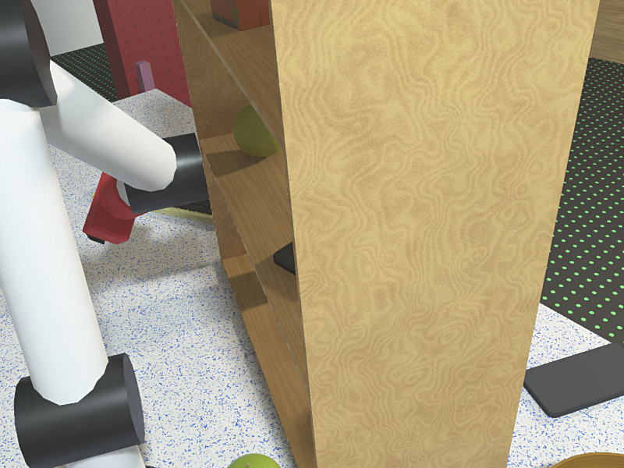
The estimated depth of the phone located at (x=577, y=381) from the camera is 73.4 cm.
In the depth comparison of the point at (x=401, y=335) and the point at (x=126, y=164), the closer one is the point at (x=401, y=335).
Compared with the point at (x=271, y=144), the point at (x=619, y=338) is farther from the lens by 107.6 cm.
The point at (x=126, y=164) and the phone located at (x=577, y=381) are 57.8 cm apart.
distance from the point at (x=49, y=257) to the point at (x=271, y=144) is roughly 37.1 cm
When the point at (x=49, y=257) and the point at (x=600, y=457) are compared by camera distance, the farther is the point at (x=600, y=457).
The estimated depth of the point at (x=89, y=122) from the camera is 51.6 cm.
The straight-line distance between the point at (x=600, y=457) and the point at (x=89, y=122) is 57.0 cm.
